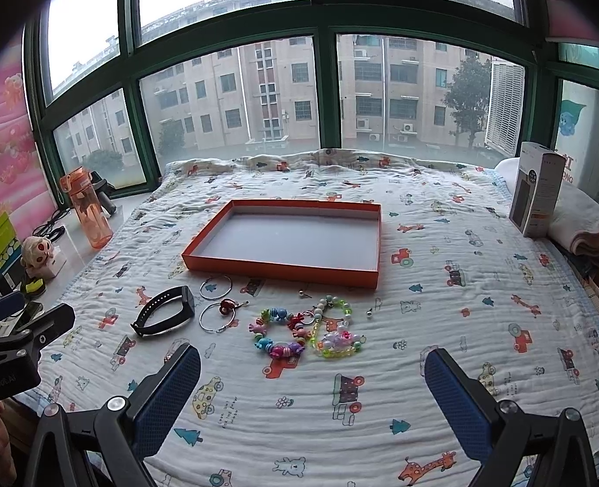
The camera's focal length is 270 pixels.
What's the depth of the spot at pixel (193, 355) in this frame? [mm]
96 millimeters

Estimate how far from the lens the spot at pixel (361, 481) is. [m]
0.15 meters

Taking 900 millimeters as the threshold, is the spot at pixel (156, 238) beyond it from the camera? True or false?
False

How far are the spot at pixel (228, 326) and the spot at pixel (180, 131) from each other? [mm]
709 millimeters

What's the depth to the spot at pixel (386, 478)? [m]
0.15 meters

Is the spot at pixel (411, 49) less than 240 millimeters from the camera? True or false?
False

